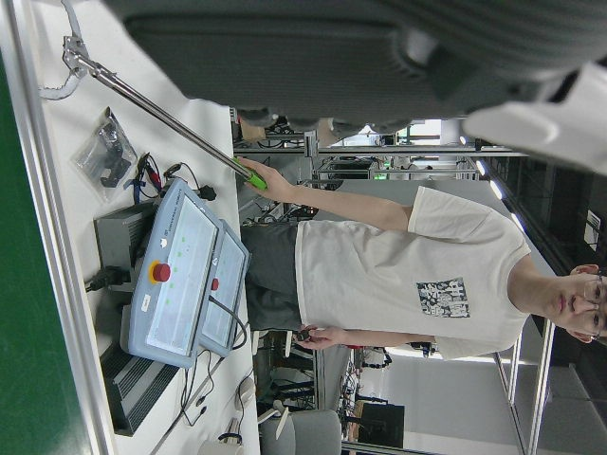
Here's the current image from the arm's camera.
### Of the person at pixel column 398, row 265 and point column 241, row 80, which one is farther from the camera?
The person at pixel column 398, row 265

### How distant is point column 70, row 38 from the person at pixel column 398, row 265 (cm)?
About 86 cm

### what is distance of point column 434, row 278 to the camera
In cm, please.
About 110 cm

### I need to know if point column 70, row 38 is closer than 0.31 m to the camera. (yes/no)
No

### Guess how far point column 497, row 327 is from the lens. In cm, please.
About 110 cm

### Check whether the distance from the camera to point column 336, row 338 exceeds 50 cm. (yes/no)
Yes

